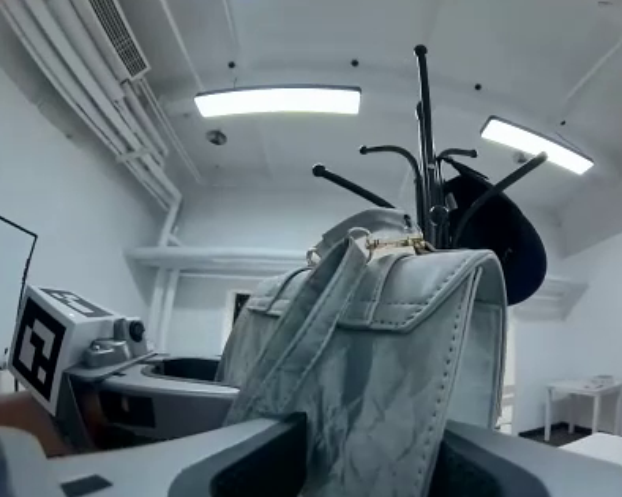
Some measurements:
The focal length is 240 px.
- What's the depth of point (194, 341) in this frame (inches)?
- 98.5 in
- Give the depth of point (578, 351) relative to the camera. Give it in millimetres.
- 1668 mm
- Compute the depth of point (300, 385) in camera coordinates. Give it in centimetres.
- 8.3 cm
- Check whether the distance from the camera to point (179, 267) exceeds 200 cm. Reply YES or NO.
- YES
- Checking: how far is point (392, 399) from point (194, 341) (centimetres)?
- 295.1 cm
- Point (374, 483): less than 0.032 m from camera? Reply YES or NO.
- NO
